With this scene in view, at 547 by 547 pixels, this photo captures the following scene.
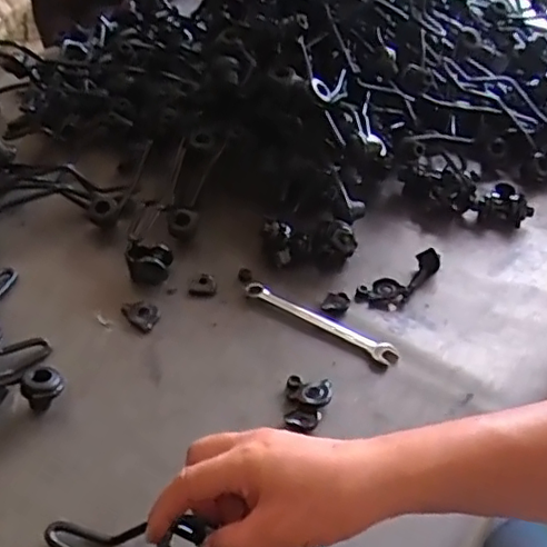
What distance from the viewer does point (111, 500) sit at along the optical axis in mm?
491

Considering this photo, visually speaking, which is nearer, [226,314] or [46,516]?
[46,516]

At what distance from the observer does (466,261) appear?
0.73 m

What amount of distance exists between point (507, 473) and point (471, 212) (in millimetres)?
447

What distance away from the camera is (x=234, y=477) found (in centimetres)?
38.7

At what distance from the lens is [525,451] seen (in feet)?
1.26

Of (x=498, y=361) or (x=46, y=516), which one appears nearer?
(x=46, y=516)

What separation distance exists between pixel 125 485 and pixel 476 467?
269 millimetres

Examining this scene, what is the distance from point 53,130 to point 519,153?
1.977 feet

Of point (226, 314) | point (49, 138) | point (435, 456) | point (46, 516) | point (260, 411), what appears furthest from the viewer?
point (49, 138)

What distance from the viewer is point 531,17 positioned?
1008 mm

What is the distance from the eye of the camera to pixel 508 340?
633mm

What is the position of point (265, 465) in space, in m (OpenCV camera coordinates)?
(-0.005, 0.113, 0.380)

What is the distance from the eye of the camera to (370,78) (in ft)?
2.51

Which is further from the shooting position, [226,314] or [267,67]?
[267,67]

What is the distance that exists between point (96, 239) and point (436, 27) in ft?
1.68

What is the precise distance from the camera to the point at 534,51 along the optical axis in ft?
3.22

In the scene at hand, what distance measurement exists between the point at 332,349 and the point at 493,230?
286 mm

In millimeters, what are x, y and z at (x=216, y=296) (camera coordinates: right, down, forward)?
(-58, 23, 666)

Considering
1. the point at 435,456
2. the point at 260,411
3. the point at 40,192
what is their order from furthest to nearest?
the point at 40,192 > the point at 260,411 > the point at 435,456

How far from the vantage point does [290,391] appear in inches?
22.56

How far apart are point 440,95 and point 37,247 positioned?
0.54 metres

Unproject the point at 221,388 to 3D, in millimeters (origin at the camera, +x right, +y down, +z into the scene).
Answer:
(-45, 101, 569)
